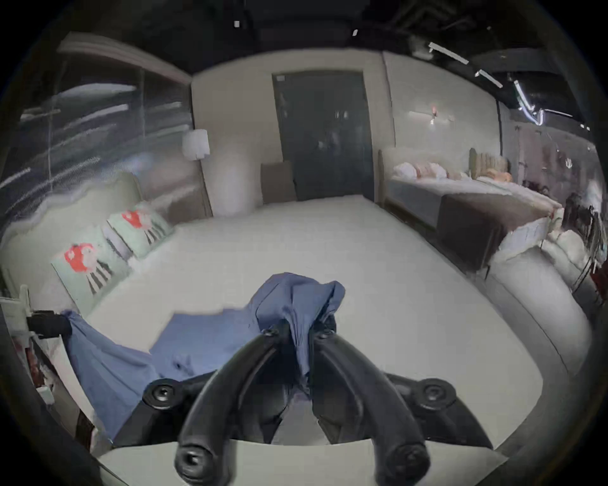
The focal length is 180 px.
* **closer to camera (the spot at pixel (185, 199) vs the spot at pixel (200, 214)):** The spot at pixel (185, 199)
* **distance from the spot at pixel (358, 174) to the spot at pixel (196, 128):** 9.3 ft
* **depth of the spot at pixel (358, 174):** 9.1 ft
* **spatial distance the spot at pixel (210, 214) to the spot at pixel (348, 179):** 7.8 ft
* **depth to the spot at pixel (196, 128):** 7.3 ft
